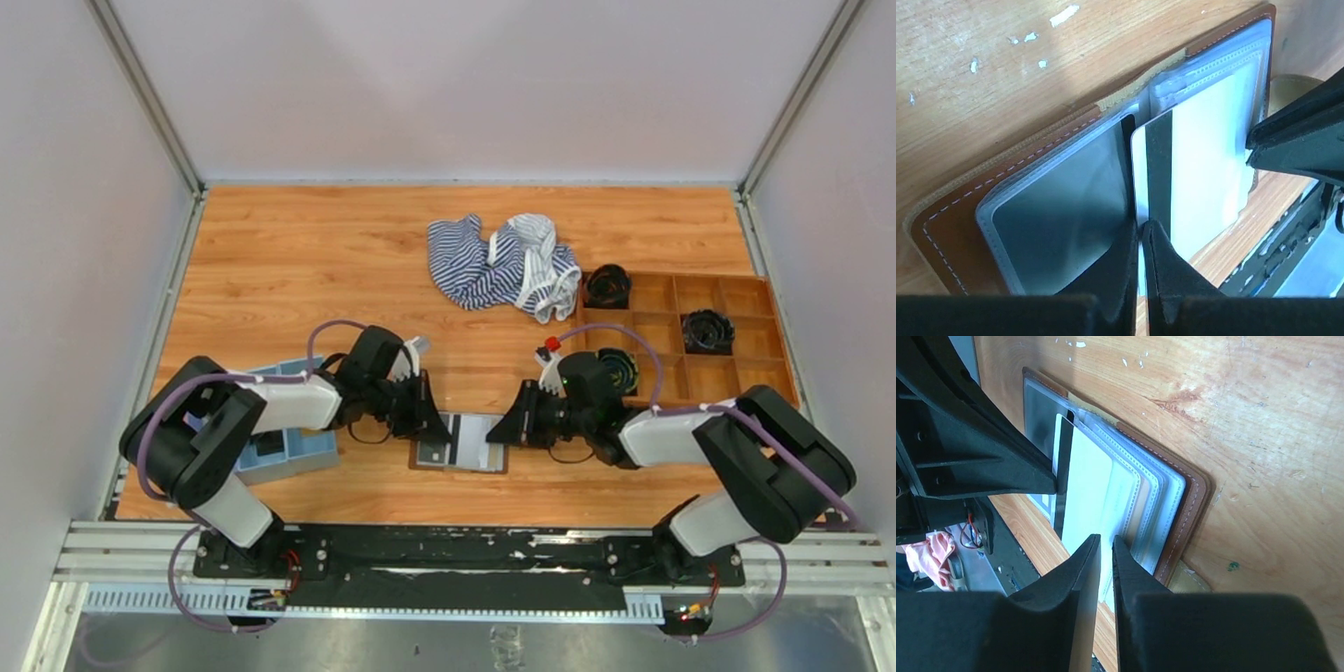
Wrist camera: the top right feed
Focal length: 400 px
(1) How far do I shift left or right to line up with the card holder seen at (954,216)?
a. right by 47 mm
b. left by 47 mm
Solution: b
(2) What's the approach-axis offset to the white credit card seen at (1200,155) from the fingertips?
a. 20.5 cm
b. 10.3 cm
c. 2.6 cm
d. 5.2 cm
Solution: c
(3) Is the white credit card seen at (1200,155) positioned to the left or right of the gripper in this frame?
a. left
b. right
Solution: b
